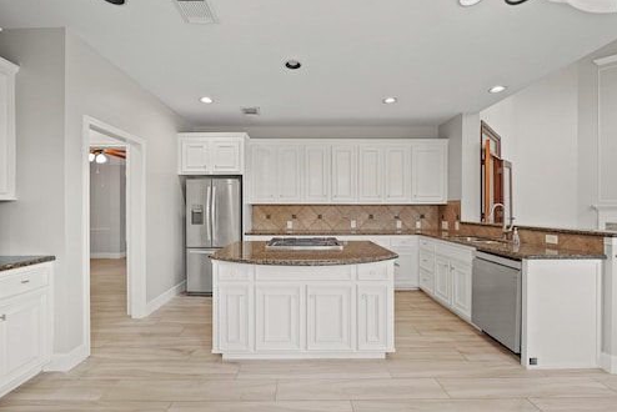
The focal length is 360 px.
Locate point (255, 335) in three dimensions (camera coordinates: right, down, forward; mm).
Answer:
(-438, 1058, 2943)

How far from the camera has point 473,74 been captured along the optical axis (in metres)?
3.73

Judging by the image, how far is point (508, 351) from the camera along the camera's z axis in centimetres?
320

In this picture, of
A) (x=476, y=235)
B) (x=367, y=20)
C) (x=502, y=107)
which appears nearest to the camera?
(x=367, y=20)

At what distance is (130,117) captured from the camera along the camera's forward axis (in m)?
3.74

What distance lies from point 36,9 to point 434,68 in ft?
10.9

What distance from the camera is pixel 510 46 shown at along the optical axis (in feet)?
10.1

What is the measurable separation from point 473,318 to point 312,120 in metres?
3.59

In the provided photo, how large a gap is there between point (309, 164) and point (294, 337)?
3.31m

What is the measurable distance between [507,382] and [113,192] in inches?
353

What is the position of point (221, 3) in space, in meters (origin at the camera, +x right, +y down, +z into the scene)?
(-0.58, -1.34, 2.34)

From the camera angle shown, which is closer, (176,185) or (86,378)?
(86,378)

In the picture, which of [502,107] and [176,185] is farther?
[502,107]

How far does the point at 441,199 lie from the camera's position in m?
5.81

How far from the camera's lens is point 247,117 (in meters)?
5.49

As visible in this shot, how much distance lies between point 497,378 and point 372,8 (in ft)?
9.19

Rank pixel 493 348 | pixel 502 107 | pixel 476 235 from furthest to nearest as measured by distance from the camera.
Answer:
pixel 502 107 > pixel 476 235 > pixel 493 348

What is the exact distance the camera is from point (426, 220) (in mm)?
6229

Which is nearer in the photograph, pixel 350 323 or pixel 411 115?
pixel 350 323

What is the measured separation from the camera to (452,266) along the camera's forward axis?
4328mm

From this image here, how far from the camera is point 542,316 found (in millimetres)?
2863

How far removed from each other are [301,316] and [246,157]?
127 inches

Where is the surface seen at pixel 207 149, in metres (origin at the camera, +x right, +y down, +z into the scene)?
(-1.49, -0.84, 5.25)
